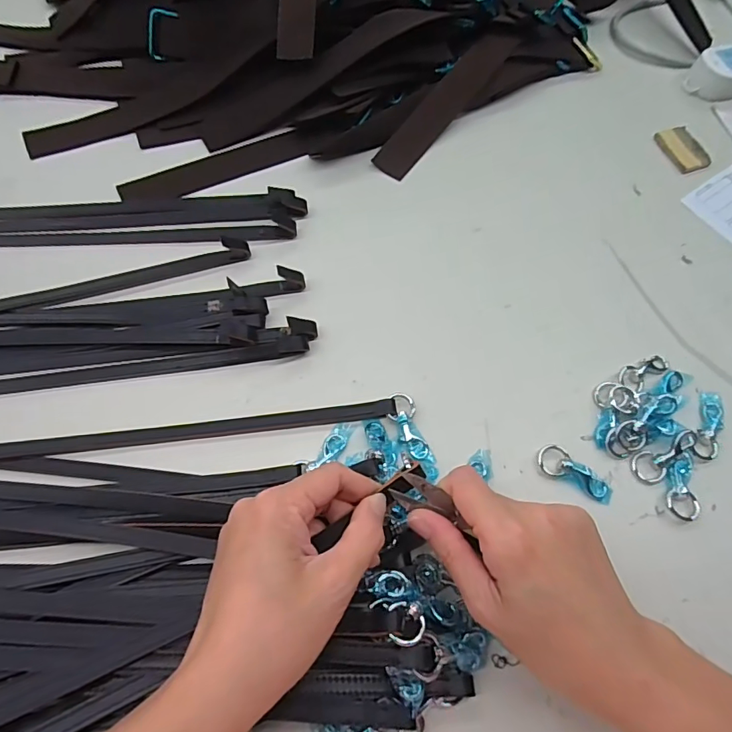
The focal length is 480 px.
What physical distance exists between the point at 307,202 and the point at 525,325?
22.2cm

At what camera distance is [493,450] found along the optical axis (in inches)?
13.69

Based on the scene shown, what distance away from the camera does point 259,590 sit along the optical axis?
0.701 ft

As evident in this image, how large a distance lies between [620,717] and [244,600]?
0.600ft

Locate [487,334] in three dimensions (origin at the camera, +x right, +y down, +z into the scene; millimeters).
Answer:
(100, -26, 390)

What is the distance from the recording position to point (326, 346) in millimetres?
378

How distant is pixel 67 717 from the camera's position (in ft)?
0.815

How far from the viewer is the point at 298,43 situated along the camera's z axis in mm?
450

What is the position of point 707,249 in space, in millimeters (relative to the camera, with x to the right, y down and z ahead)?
(312, -107, 437)

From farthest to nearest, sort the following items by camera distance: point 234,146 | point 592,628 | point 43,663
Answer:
1. point 234,146
2. point 43,663
3. point 592,628

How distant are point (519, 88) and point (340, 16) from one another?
0.685ft

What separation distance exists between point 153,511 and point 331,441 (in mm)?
124

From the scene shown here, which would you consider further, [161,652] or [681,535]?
[681,535]

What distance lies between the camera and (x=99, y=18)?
1.639 feet

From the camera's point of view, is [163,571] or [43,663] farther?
[163,571]

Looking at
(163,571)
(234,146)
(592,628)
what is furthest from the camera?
(234,146)

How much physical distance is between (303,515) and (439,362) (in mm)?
184

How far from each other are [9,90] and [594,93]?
617mm

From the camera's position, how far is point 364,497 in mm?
274

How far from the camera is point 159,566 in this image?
29.3cm

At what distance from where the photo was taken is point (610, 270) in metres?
0.431

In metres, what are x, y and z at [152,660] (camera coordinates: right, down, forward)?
(-0.114, 0.158, 0.255)

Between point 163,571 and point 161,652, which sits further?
point 163,571
